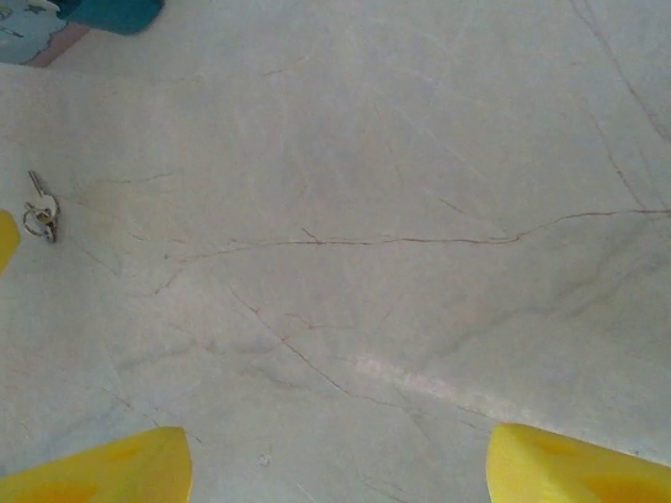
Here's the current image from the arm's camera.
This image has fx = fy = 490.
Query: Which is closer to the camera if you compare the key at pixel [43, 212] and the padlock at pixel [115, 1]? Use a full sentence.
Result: Checking the key at pixel [43, 212] against the padlock at pixel [115, 1], the one with less depth is the padlock.
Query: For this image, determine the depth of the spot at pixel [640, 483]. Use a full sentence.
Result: The estimated depth of the spot at pixel [640, 483] from the camera is 0.07 metres.
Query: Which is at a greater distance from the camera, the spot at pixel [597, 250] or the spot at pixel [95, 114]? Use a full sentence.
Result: From the camera's viewpoint, the farther of the spot at pixel [597, 250] and the spot at pixel [95, 114] is the spot at pixel [95, 114].
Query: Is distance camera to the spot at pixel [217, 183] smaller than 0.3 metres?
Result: yes
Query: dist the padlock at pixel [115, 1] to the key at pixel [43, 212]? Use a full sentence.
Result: The distance separating the padlock at pixel [115, 1] and the key at pixel [43, 212] is roughly 0.13 metres.
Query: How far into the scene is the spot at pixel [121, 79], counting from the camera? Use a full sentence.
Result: The range from the camera to the spot at pixel [121, 79] is 0.19 metres.
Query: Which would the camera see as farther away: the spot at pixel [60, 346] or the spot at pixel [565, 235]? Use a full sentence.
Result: Between the spot at pixel [60, 346] and the spot at pixel [565, 235], the one lying at greater depth is the spot at pixel [60, 346].
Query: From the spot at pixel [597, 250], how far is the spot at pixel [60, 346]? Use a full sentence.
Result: The estimated distance from the spot at pixel [60, 346] to the spot at pixel [597, 250] is 0.26 metres.
